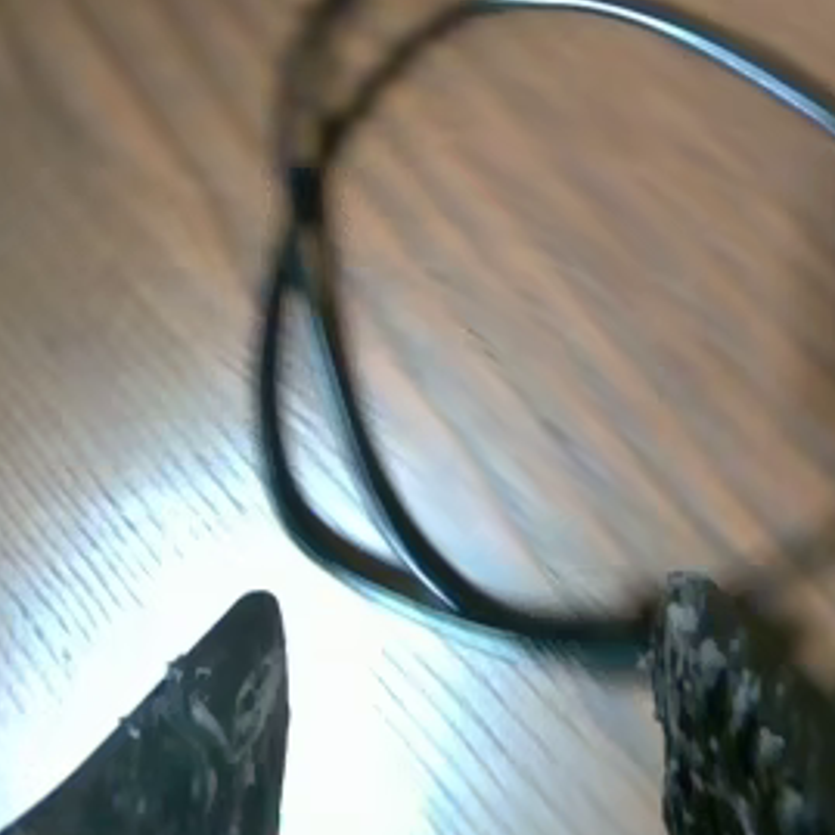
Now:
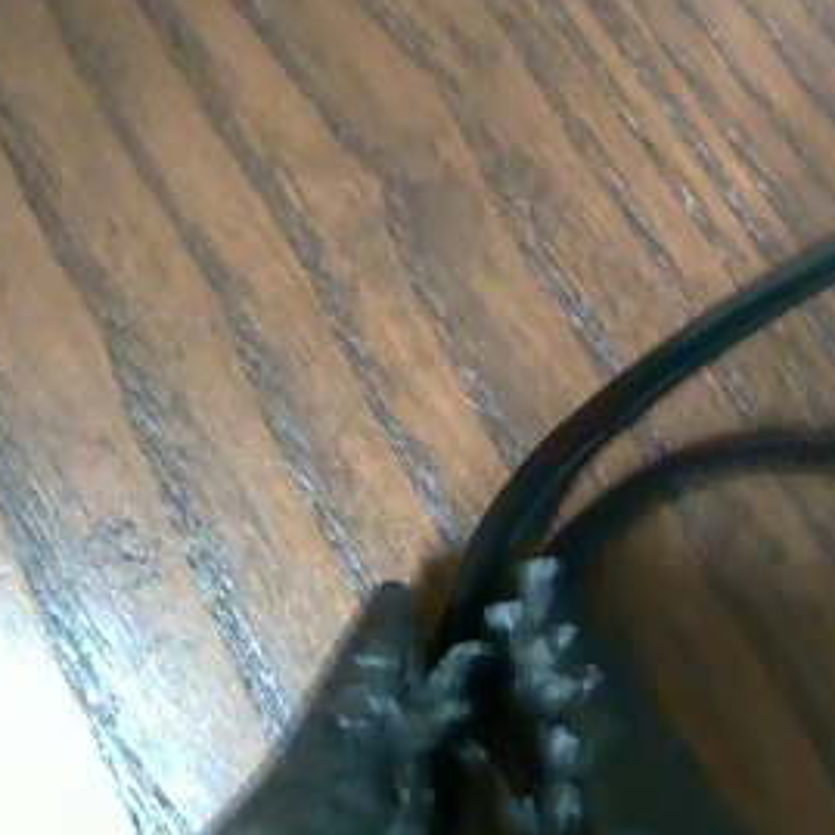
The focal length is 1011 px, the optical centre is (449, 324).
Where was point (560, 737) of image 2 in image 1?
on the gripper
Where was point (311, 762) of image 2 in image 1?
on the gripper
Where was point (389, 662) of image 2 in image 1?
on the gripper
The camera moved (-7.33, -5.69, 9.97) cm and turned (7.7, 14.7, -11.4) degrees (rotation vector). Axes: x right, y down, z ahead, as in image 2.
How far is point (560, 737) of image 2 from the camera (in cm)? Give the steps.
Same point in image 1: it moves with the camera, so can't triangulate
Estimated depth ≈ 6.8 cm
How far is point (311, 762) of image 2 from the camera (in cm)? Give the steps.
Same point in image 1: it moves with the camera, so can't triangulate
Estimated depth ≈ 6.4 cm
